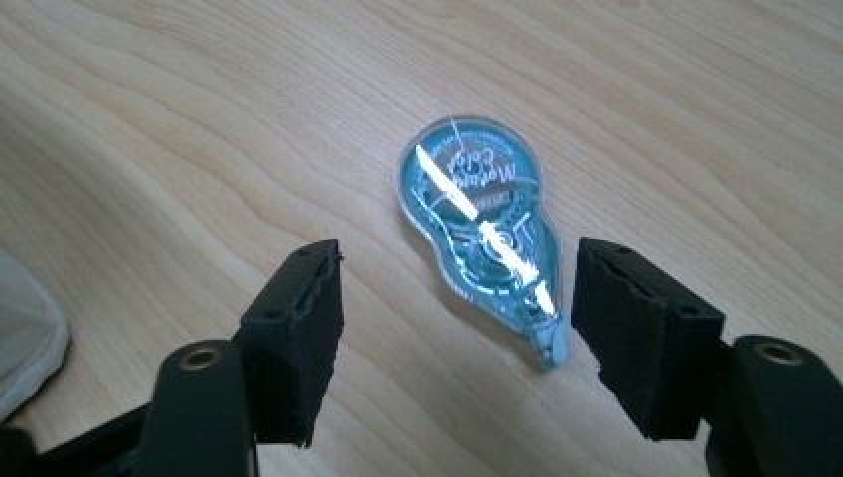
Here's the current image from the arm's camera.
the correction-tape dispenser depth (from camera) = 0.145 metres
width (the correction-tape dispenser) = 0.039 metres
